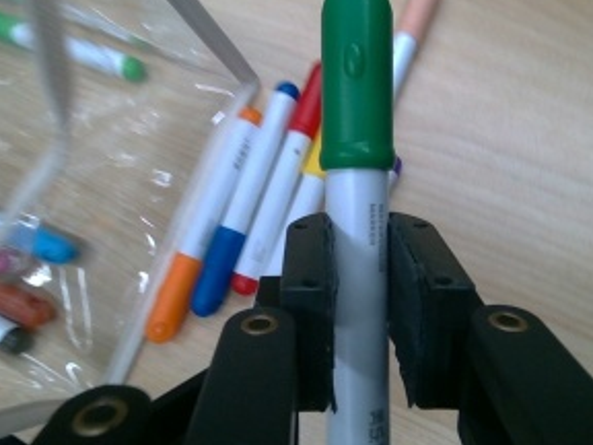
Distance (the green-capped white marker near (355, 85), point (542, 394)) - 2.9 in.
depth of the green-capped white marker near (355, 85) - 4.0 in.
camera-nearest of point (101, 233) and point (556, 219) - Point (556, 219).
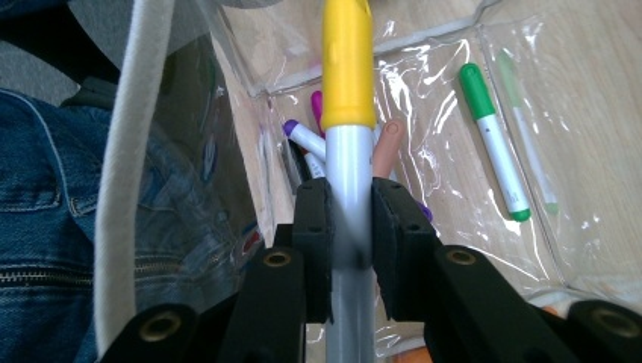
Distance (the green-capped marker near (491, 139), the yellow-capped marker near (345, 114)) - 8.1 in.
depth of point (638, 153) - 10.6 in.
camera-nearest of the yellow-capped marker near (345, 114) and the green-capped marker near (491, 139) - The yellow-capped marker.
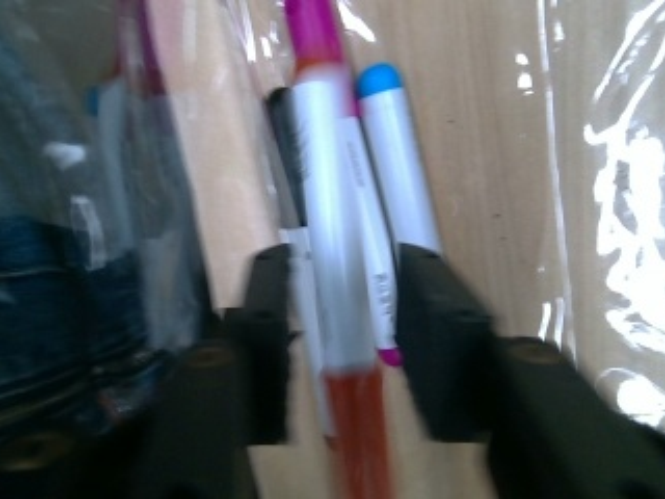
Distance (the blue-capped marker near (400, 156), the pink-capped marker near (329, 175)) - 0.9 in.
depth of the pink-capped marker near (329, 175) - 5.8 in.
